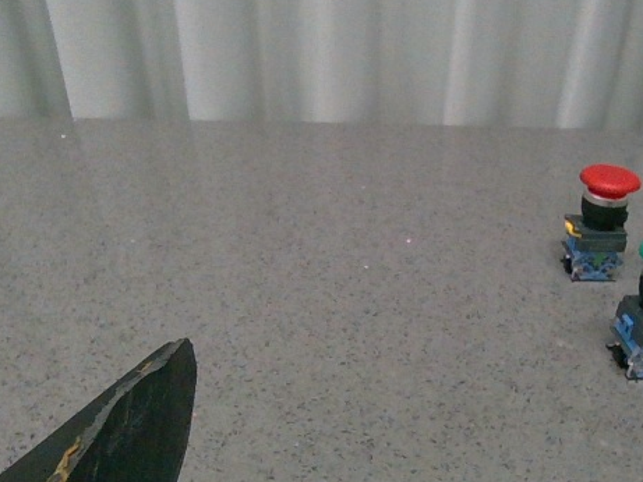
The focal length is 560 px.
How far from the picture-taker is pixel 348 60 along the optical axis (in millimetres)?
658

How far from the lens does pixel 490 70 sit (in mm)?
647

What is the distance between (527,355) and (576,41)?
0.462 m

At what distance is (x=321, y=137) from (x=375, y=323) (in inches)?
13.95

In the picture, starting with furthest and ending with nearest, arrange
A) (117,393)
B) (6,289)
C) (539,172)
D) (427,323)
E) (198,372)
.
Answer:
(539,172) → (6,289) → (427,323) → (198,372) → (117,393)

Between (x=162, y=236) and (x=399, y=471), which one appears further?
(x=162, y=236)

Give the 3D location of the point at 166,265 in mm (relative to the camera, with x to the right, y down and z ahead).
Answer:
(-112, 18, 414)

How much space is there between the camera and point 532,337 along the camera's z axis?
0.328 m

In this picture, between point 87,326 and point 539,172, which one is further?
point 539,172

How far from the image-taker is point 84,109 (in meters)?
0.712

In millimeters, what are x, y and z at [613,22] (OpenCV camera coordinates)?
(333, -250, 605)

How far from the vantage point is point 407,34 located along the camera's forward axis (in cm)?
63.8

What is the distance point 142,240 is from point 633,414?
0.357m

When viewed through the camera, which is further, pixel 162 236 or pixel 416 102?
pixel 416 102

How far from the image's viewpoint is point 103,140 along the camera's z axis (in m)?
0.660

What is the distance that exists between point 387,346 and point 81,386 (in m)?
0.169

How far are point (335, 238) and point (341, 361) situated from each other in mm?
141

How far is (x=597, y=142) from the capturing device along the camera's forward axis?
622 mm

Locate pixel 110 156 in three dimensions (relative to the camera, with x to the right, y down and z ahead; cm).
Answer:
(-22.4, -9.1, 61.3)

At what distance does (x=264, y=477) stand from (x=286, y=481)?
0.034 ft

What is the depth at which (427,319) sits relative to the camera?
347 mm

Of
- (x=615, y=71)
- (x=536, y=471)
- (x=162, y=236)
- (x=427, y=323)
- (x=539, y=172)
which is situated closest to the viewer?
(x=536, y=471)

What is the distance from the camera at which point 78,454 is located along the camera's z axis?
0.235ft
